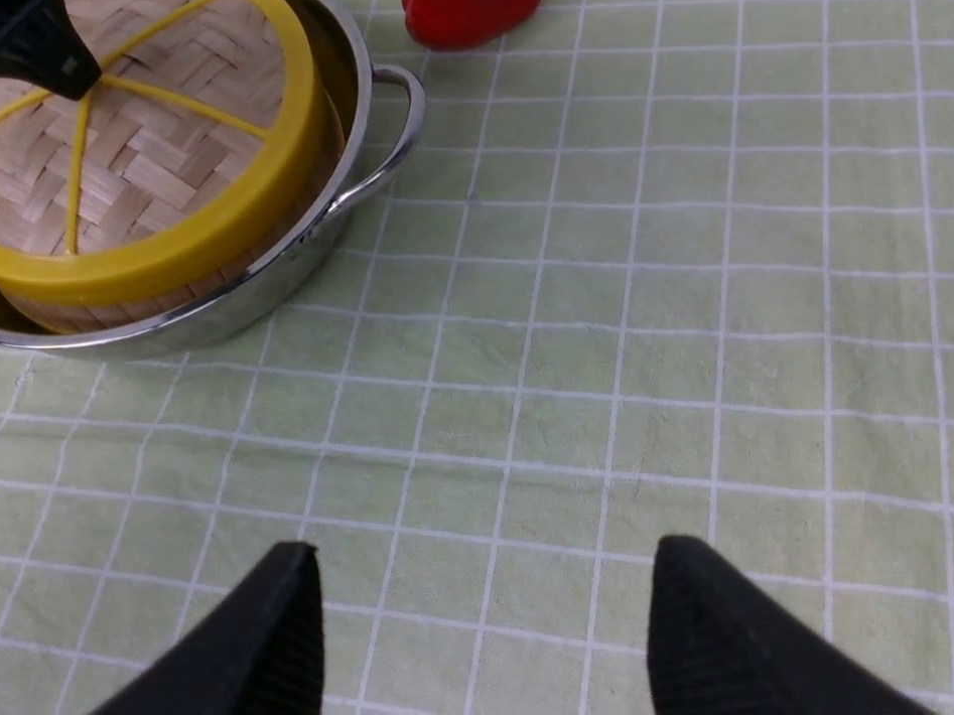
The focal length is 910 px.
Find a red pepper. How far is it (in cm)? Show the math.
Pixel: (455, 28)
Edges: (405, 20), (525, 20)
Size in the image = 525 - 405 = 120 px
Physical size ≈ 7.7 cm
Distance from the camera = focal length · physical size / size in the image = 910 · 7.7 / 120 = 58.4 cm
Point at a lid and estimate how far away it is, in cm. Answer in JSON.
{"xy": [186, 144], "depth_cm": 46.5}
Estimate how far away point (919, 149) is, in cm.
48.6
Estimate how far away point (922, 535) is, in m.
0.393
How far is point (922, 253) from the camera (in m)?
0.456
